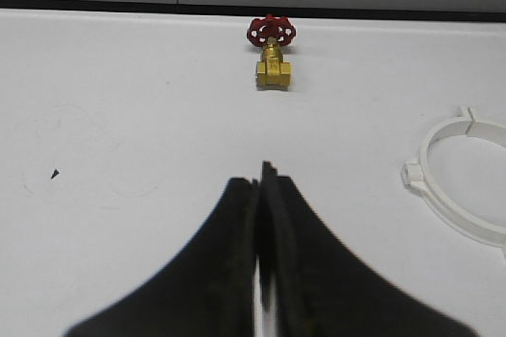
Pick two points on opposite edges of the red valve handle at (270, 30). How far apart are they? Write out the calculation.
Real span ≈ 5.0 cm
Endpoints: (247, 31), (294, 29)
Span in pixels = √((294 − 247)² + (31 − 29)²) = 47 px
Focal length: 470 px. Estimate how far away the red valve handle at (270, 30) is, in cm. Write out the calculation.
Distance from the camera = focal length × real span ÷ span in pixels = 470 × 5.0 ÷ 47 = 50.0 cm
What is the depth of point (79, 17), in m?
0.541
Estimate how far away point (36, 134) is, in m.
0.423
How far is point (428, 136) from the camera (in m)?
0.426
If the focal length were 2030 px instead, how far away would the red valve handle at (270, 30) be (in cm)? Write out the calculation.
Distance from the camera = focal length × real span ÷ span in pixels = 2030 × 5.0 ÷ 47 = 216.0 cm
